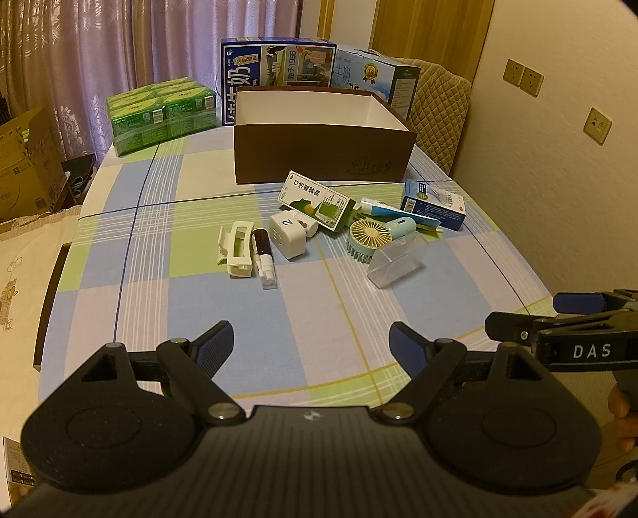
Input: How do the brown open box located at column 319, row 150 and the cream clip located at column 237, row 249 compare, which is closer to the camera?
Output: the cream clip
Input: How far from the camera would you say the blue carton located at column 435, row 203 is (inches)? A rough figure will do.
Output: 19 inches
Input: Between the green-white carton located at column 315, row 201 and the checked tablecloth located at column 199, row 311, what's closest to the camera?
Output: the checked tablecloth
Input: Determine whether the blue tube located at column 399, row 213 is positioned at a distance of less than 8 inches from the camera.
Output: no
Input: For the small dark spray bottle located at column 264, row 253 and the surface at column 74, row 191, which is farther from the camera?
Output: the surface at column 74, row 191
